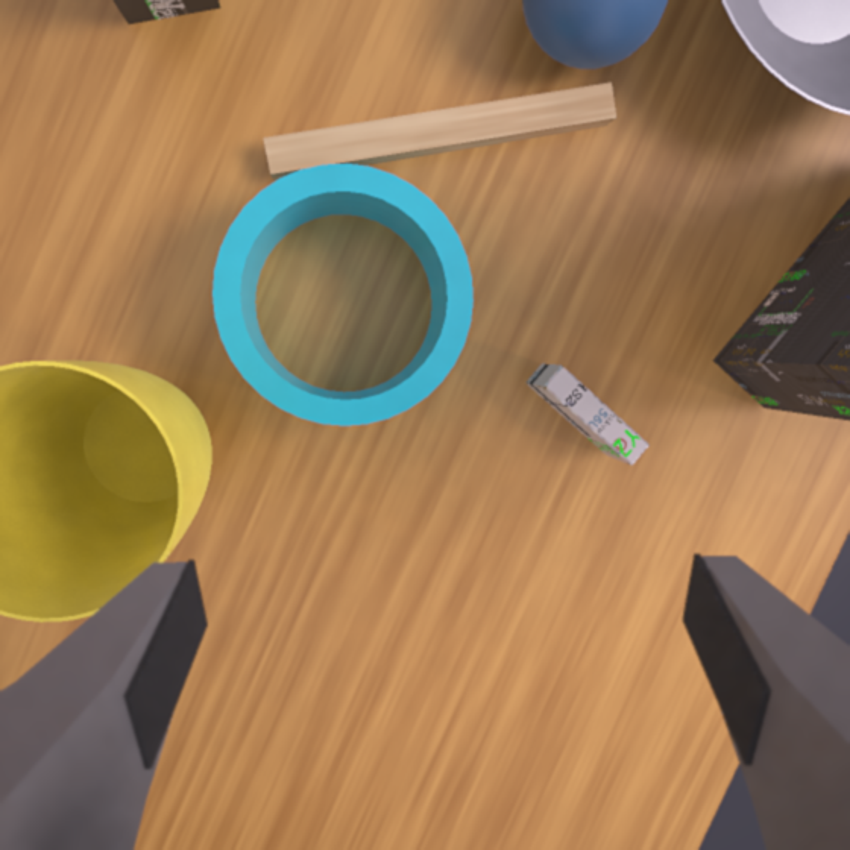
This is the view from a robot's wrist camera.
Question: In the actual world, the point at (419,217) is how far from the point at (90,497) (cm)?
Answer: 17.3 cm

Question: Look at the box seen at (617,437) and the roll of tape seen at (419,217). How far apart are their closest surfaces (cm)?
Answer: 4.0 cm

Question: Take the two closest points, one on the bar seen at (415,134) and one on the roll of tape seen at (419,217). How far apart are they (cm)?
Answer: 0.8 cm

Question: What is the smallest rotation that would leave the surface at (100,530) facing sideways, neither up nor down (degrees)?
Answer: 9 deg

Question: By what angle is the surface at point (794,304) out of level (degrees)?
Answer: 90 deg

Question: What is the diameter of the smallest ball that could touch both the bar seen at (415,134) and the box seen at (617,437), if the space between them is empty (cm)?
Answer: 9.7 cm

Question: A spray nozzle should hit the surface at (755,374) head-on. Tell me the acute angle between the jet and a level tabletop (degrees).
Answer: 0 deg

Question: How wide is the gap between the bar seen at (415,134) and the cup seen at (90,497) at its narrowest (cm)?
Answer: 9.3 cm

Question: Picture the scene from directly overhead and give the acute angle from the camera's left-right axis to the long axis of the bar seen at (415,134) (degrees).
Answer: 11 deg

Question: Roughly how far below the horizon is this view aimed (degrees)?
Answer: 81 deg

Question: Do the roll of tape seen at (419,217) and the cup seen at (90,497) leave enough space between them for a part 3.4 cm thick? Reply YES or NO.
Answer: NO

